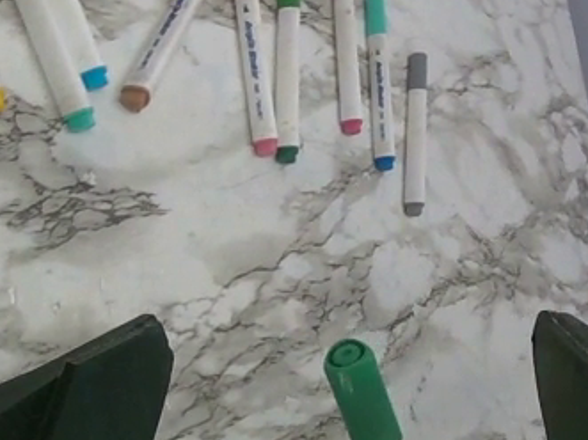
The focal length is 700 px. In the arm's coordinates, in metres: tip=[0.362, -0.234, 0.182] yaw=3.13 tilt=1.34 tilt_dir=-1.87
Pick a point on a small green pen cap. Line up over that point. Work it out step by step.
Small green pen cap: pixel (350, 364)
Spot straight below the gripper: (7, 389)
Offset right in the picture ≈ 0.012 m
Offset up in the picture ≈ -0.006 m (measured parallel to the ground, though from here the point appears above the landing spot)
Picture right, in the arm's axes = (cos(yaw), sin(yaw)) = (cos(3.13), sin(3.13)) = (-1.000, 0.012)
Picture up, in the arm's axes = (-sin(yaw), cos(yaw)) = (-0.012, -1.000)
Move = offset right × picture right + offset up × picture up = 0.012 × (-1.000, 0.012) + (-0.006) × (-0.012, -1.000) = (-0.012, 0.006) m
New position = tip + move = (0.362, -0.234) + (-0.012, 0.006) = (0.350, -0.228) m
Length of the move = √((-0.012)² + 0.006²) = 0.013 m
Lined up before moving (within 0.02 m)? 0.013 < 0.02, so yes
